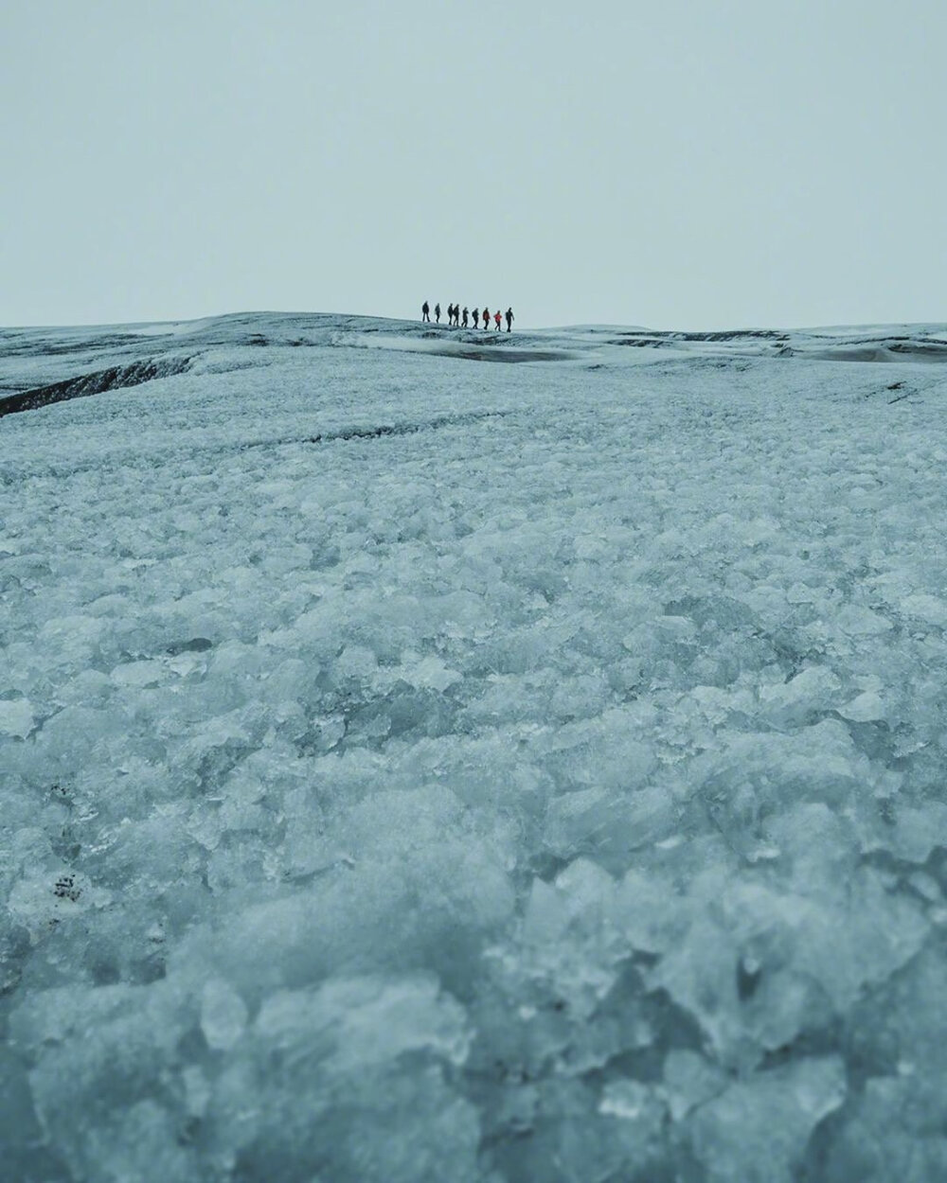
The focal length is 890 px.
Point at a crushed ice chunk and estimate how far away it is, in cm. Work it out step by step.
Location: (222, 1015)
Endpoints: (218, 979), (225, 1050)
Size in pixels = sqrt((225 - 218)**2 + (1050 - 979)**2) = 71 px
Real size ~ 3.5 cm
Depth = focal length * real size / size in pixels = 890 * 3.5 / 71 = 43.9 cm
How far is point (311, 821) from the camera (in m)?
0.546
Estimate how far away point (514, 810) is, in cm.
54.8
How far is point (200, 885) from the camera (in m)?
0.506
